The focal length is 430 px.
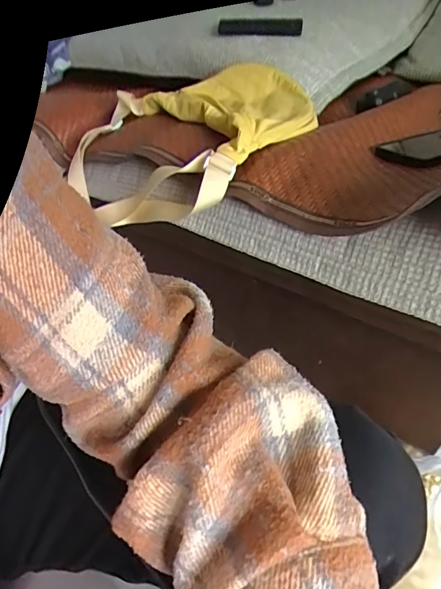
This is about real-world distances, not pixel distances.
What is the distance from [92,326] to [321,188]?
1.337ft

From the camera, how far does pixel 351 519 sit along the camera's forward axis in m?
0.180

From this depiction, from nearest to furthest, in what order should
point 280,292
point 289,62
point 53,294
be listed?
point 53,294 → point 280,292 → point 289,62

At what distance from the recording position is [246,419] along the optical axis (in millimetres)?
188

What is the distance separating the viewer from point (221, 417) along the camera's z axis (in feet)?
0.603

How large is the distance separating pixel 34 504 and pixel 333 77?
2.522 feet

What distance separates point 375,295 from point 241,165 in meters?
0.247

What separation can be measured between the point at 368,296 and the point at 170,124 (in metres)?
0.445

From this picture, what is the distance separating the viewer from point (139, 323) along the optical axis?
0.207 metres

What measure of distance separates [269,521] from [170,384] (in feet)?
0.234

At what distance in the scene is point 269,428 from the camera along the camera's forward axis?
0.196m

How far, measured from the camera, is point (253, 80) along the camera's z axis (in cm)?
73.9

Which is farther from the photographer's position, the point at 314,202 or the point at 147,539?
the point at 314,202

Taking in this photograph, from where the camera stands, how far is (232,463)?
0.186 m

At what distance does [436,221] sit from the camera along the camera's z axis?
17.32 inches

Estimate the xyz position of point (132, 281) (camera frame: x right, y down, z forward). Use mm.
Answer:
(-44, -7, 216)

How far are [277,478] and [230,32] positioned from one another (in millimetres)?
817

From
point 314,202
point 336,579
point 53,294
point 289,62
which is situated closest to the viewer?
point 336,579

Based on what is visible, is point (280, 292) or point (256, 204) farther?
point (280, 292)

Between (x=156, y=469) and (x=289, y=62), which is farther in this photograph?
(x=289, y=62)

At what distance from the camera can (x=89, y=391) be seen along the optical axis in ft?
0.670

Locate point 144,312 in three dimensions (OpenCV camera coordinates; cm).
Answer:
(-3.7, 0.9, 21.0)

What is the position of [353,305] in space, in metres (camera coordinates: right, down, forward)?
(0.154, 0.013, 0.499)
